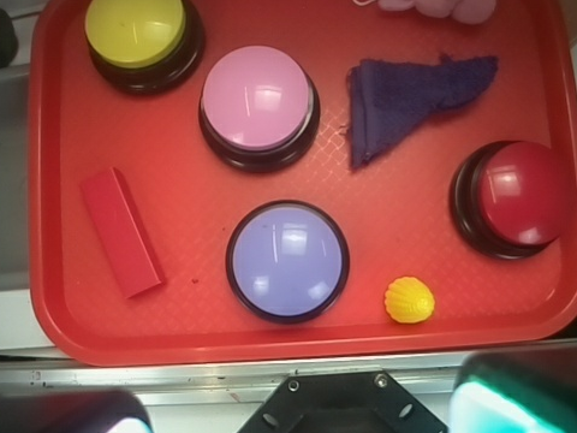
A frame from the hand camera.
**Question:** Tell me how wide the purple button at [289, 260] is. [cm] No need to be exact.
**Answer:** About 8 cm

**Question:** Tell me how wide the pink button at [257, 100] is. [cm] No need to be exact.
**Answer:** About 8 cm

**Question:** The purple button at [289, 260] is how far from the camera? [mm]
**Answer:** About 261 mm

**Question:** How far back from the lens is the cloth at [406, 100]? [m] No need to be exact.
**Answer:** About 0.28 m

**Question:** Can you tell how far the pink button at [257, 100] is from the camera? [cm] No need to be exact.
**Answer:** About 27 cm

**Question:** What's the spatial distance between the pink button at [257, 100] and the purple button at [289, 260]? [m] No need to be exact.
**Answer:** About 0.11 m

